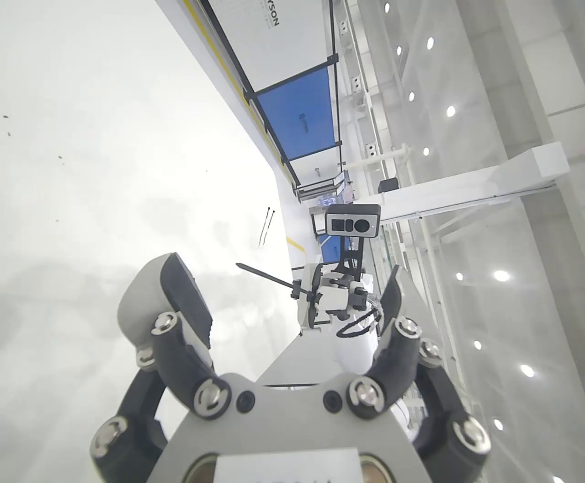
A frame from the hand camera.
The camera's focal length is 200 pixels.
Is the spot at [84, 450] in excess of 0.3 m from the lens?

no

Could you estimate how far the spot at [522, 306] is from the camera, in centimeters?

266.2 cm

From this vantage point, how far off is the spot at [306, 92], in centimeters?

179.3 cm

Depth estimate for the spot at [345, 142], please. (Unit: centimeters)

397.5 cm

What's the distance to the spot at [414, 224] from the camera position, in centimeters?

410.6 cm

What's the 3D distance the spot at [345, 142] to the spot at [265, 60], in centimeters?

281.1 cm

